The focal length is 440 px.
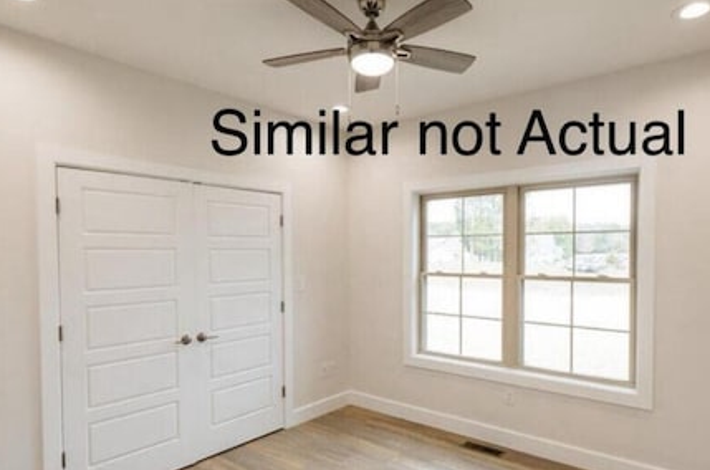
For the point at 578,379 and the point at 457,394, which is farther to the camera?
the point at 457,394

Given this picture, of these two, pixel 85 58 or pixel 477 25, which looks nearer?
pixel 477 25

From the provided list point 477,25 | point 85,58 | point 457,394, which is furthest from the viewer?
point 457,394

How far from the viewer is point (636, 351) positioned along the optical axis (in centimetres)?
279

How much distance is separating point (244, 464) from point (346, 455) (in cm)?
74

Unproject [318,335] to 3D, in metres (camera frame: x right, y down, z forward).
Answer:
(-0.33, 0.96, 4.13)

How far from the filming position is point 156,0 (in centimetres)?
231

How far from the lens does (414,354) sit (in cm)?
394

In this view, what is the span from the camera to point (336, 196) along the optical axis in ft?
14.2

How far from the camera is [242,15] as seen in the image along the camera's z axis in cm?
241

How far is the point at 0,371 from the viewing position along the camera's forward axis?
2.42 meters

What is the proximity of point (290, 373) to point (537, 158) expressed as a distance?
2696 millimetres

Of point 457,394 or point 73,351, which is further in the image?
point 457,394

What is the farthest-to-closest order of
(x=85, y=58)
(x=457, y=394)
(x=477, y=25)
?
1. (x=457, y=394)
2. (x=85, y=58)
3. (x=477, y=25)

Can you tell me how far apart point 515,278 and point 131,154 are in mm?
2918

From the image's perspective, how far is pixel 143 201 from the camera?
303 centimetres

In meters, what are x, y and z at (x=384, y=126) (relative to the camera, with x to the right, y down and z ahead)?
(0.29, -0.98, 4.14)

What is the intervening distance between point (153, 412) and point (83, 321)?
2.56ft

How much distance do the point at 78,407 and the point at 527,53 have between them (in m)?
3.46

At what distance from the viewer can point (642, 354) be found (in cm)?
274

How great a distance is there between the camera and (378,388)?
13.7ft

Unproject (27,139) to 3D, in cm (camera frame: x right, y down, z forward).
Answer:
(-180, -51, 260)

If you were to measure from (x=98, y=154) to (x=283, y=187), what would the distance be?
140cm
